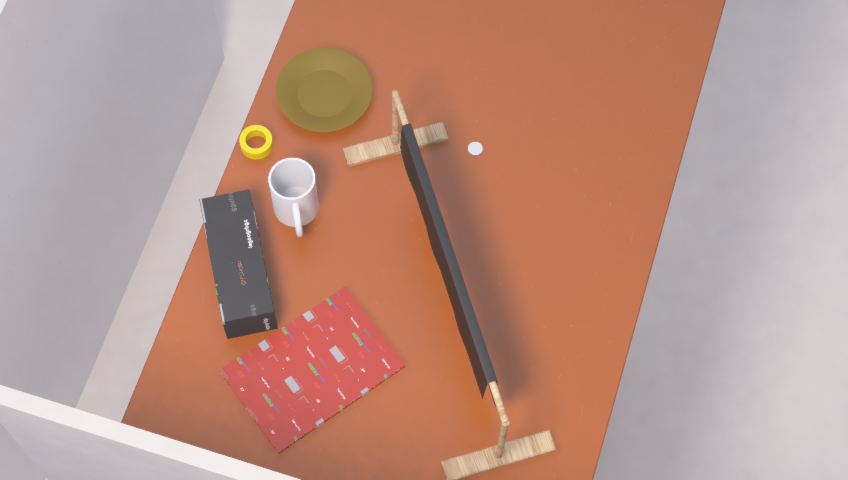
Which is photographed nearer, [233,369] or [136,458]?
[136,458]

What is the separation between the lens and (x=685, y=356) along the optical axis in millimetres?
3011

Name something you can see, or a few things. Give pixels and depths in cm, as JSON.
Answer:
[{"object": "box", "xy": [238, 264], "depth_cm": 218.6}, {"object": "plate", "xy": [324, 89], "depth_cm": 238.0}]

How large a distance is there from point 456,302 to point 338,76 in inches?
19.33

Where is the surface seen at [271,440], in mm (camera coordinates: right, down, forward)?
(-215, 283, 2146)

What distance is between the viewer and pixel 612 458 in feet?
9.598

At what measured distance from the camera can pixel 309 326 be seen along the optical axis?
221.5 centimetres

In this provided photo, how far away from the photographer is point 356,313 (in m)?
2.224

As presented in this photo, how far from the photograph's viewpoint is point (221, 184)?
231.6cm

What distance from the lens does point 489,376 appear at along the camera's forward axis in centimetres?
201.5

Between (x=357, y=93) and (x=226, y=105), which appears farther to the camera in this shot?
(x=226, y=105)

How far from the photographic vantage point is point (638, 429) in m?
2.949

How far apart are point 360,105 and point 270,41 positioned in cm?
98.5

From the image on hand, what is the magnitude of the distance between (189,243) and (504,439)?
122.5 centimetres

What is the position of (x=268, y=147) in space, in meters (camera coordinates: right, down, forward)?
(-0.237, -0.141, 2.321)

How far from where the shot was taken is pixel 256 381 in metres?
2.180

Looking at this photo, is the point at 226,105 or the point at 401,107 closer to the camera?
the point at 401,107

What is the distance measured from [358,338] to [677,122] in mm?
610
